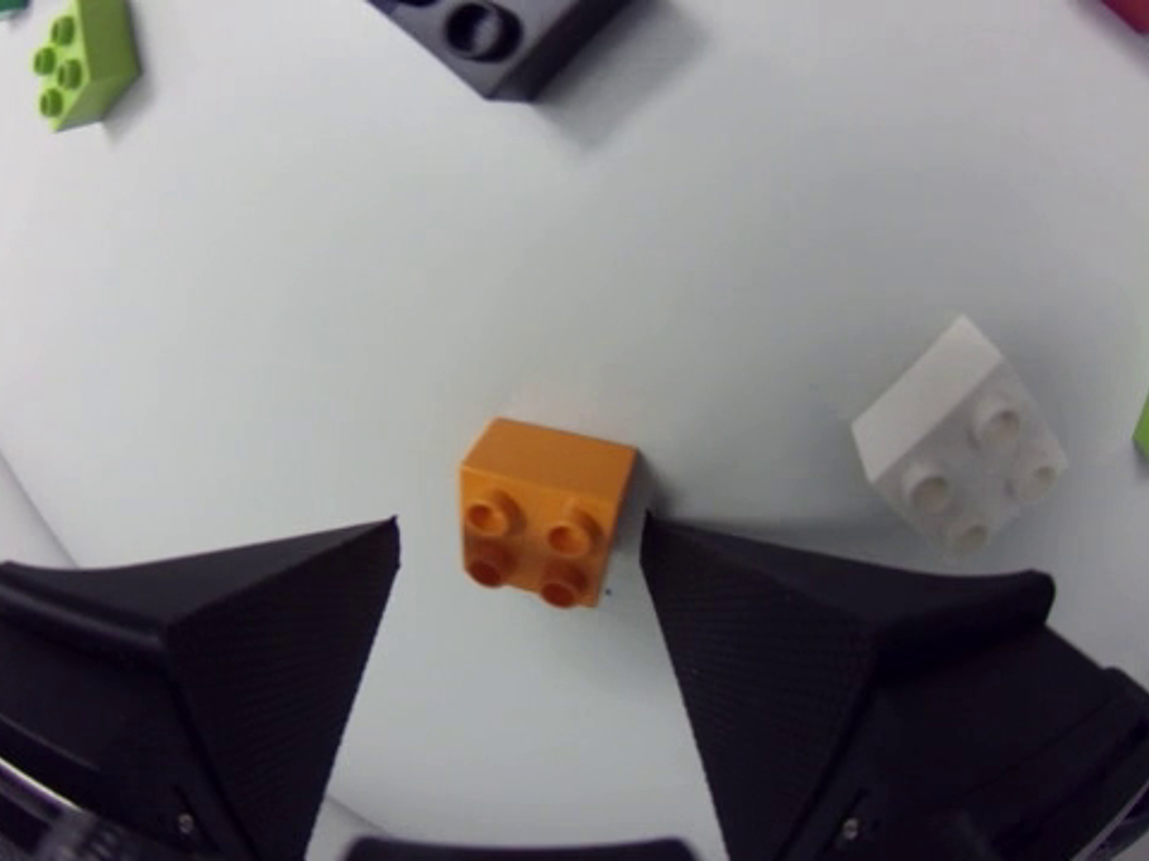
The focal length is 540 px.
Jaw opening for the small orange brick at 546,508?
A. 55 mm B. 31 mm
B
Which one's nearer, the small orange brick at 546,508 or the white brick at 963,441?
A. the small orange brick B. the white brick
B
